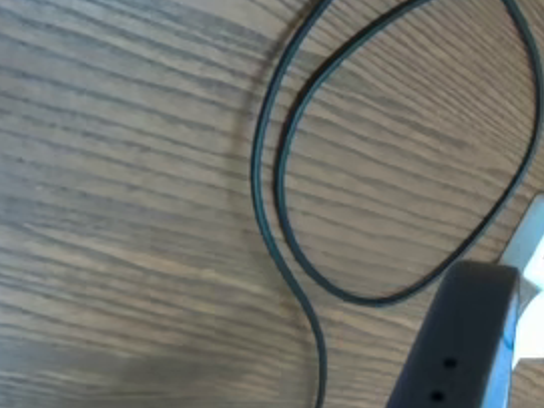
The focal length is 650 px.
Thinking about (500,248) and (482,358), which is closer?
(482,358)

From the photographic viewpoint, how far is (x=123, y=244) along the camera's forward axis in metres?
0.314

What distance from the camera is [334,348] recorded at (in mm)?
407

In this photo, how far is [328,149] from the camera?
34.3 centimetres

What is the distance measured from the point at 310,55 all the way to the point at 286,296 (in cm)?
13.4

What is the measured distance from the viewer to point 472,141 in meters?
0.389

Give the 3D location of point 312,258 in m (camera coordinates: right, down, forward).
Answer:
(0.023, 0.030, 0.369)

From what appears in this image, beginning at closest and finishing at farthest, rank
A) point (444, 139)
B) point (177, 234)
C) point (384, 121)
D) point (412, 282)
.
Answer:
1. point (177, 234)
2. point (384, 121)
3. point (444, 139)
4. point (412, 282)

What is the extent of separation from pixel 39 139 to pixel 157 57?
56 mm

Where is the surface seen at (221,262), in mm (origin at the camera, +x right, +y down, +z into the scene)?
(-24, 30, 342)

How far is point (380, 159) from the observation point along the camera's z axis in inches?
14.20

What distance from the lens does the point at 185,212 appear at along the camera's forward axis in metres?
0.321

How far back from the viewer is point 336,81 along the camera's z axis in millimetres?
328

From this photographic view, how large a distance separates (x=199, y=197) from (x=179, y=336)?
78 mm

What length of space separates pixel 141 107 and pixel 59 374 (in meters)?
0.133

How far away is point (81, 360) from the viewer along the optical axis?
0.330 meters

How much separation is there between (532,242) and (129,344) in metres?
0.267

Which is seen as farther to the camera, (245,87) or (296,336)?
(296,336)

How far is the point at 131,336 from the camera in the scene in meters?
0.336

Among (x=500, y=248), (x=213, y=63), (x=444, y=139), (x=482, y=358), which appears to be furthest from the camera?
(x=500, y=248)

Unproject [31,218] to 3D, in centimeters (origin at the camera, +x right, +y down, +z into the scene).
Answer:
(-9.6, 0.7, 29.1)

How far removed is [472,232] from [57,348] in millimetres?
256

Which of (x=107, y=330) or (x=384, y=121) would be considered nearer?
(x=107, y=330)
